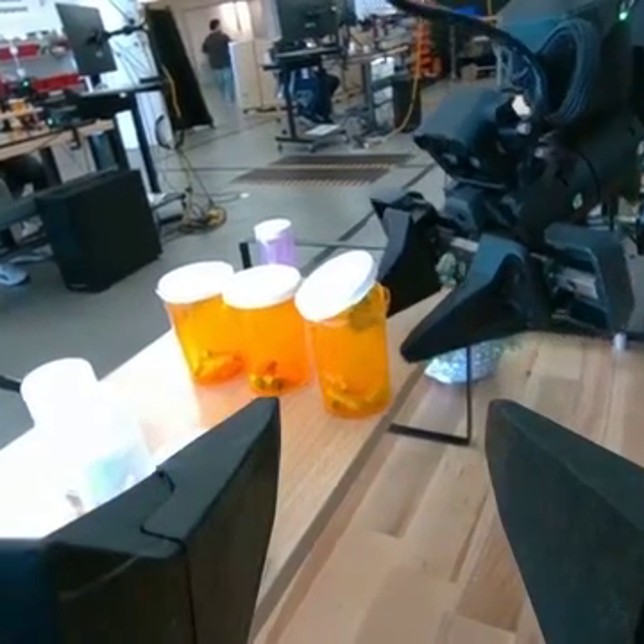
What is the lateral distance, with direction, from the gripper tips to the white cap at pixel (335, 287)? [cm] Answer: left by 1.4
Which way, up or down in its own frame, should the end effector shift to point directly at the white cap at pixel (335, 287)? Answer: down
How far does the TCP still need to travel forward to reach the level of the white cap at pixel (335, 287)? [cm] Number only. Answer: 20.2
